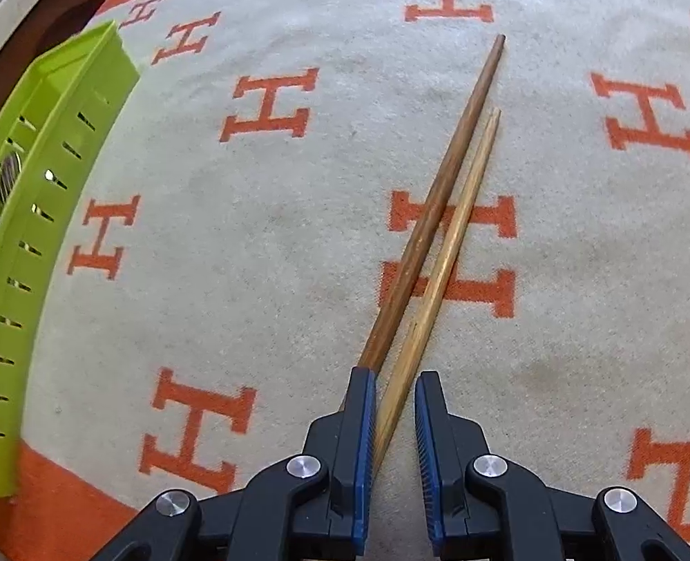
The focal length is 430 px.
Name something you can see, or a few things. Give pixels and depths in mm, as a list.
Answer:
- cream cloth [580,222]: 131 mm
- tray [49,194]: 193 mm

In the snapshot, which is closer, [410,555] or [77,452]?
[410,555]

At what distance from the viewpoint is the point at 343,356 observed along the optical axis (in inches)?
5.53

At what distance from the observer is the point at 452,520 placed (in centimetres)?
6.7

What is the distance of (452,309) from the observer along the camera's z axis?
13.6cm

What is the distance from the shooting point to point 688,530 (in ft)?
0.280

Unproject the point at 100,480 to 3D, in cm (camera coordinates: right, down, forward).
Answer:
(-11.3, 8.8, 15.2)

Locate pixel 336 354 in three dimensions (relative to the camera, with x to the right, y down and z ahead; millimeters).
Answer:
(-3, 25, 142)

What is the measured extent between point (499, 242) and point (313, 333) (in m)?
0.071

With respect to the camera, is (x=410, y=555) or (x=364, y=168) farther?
(x=364, y=168)

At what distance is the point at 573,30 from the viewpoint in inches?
6.35

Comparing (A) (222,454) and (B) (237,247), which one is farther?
(B) (237,247)

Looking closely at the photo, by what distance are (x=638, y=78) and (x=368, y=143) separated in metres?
0.130

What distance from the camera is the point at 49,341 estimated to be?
18.7cm

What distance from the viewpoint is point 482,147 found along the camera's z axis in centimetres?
15.2

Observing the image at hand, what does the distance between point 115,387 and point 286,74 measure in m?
0.170

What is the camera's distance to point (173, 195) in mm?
189

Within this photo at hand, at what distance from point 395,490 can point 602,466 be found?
6.6cm
